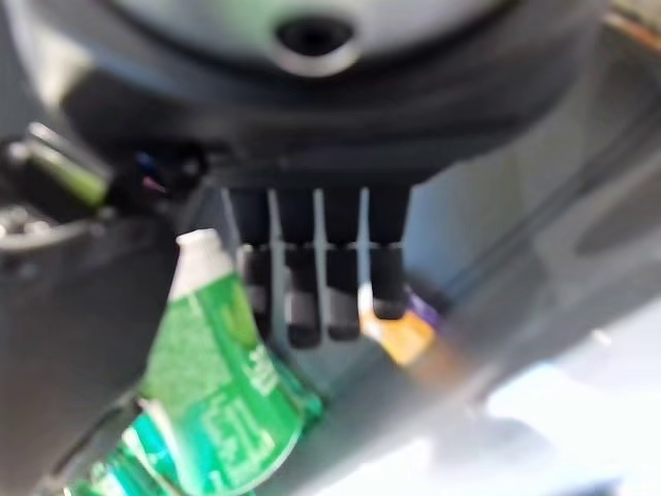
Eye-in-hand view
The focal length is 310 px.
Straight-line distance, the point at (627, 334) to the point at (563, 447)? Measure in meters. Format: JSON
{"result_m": 0.047}

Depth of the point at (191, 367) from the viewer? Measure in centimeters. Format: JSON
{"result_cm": 9.7}

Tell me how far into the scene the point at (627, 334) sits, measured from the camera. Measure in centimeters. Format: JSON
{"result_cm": 11.1}

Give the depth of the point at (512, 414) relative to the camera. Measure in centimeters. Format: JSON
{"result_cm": 13.7}

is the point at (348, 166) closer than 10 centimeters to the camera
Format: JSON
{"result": true}

